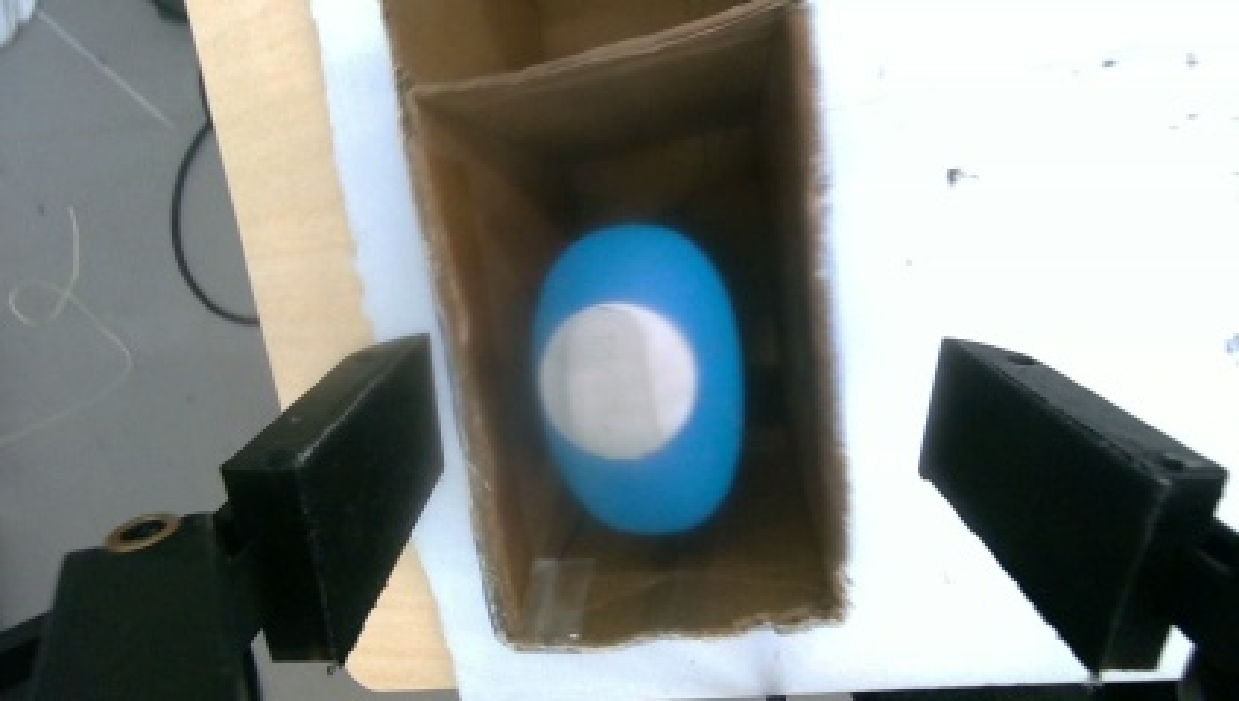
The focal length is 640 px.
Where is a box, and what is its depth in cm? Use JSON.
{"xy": [591, 80], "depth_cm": 16.4}
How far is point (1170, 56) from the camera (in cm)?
26.9
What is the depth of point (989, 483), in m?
0.090
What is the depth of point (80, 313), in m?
1.169
